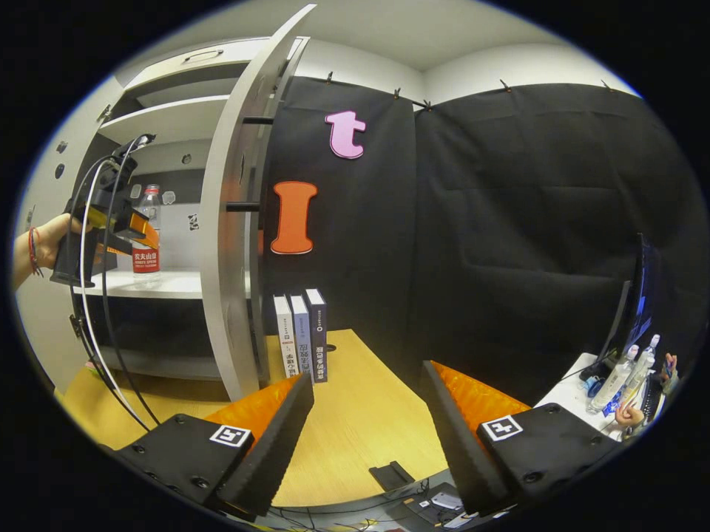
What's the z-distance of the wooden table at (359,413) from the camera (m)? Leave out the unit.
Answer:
0.461
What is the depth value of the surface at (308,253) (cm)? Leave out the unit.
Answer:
88.4
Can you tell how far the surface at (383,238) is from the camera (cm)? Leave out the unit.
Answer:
99.4
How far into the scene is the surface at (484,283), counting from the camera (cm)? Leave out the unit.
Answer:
83.4
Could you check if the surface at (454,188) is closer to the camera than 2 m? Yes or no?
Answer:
Yes
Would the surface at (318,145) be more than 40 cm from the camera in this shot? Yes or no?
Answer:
Yes
